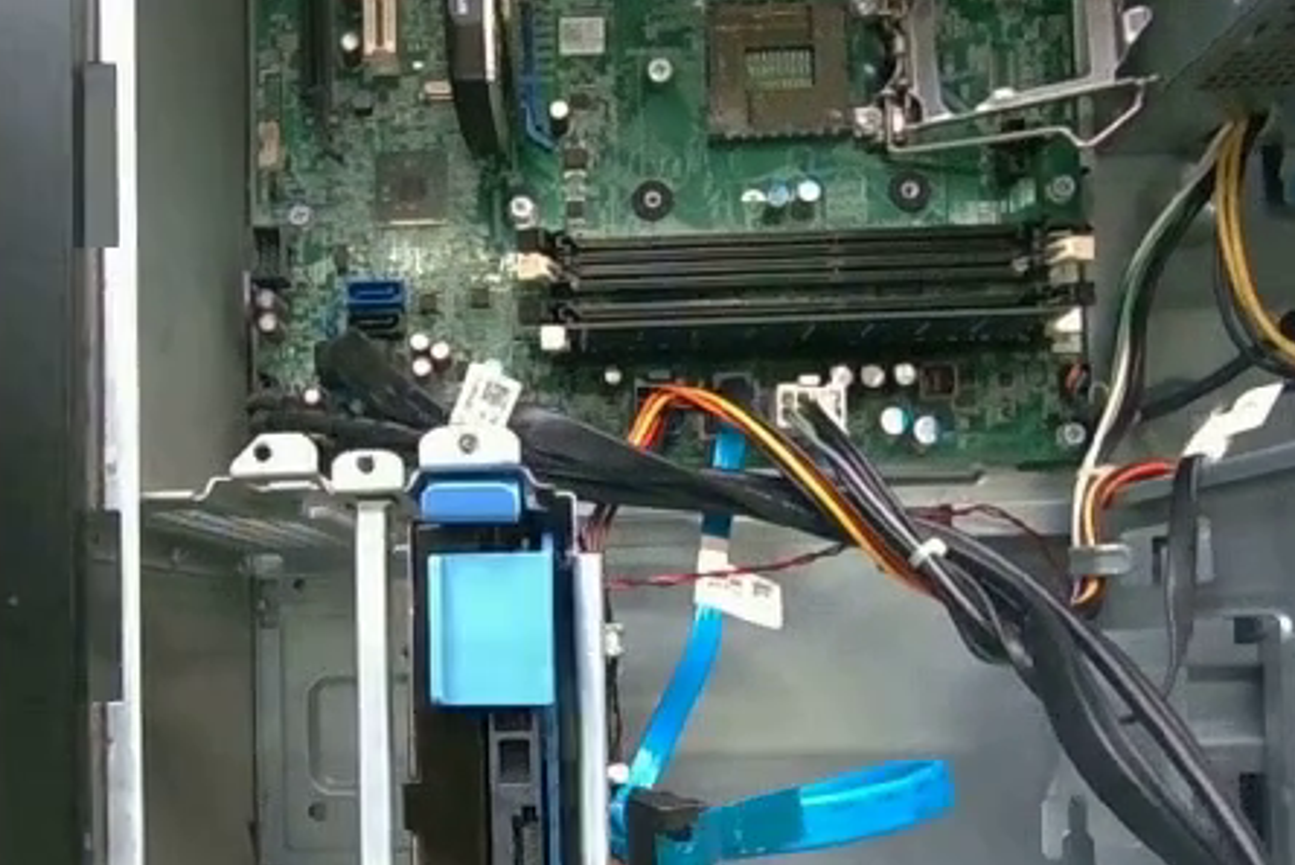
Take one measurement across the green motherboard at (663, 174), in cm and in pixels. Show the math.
Real span ≈ 24.2 cm
Opposite edges: (257, 174), (1081, 174)
Apparent span = 1081 − 257 = 824 px
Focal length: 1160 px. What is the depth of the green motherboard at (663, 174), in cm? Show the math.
Distance from the camera = focal length × real span ÷ apparent span = 1160 × 24.2 ÷ 824 = 34.1 cm
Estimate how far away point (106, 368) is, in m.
0.194
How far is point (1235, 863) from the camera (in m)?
0.220
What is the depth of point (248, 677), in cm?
34.8
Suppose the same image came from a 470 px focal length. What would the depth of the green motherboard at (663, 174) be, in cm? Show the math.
Distance from the camera = focal length × real span ÷ apparent span = 470 × 24.2 ÷ 824 = 13.8 cm
